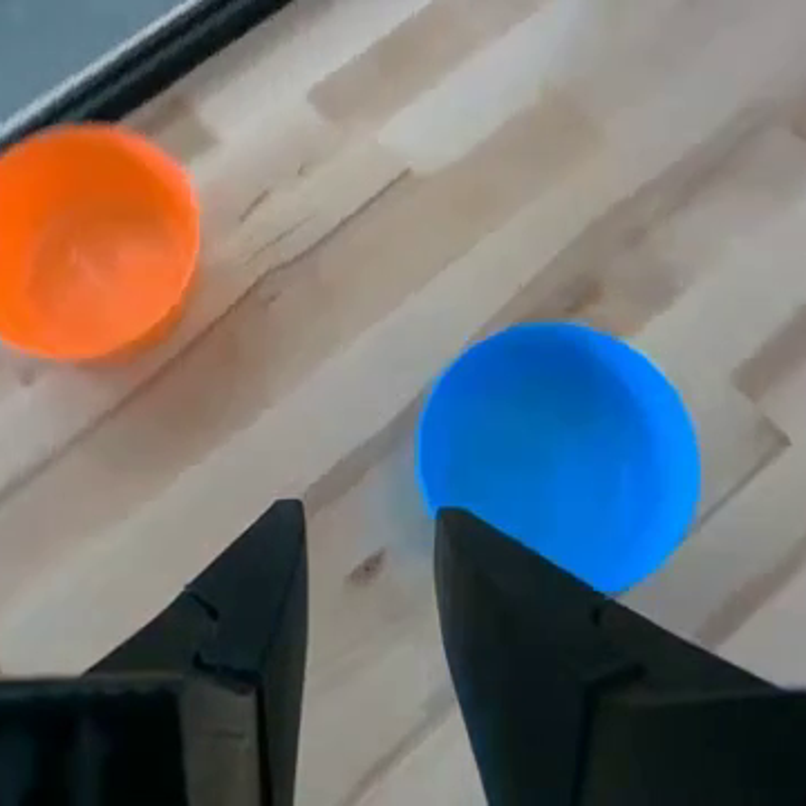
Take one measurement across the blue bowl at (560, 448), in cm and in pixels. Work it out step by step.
True size ≈ 12.4 cm
Edges: (430, 387), (697, 503)
Apparent size = √((697 − 430)² + (503 − 387)²) = 291 px
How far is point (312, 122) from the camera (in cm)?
40.2
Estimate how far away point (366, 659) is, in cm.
33.5
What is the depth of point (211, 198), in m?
0.39
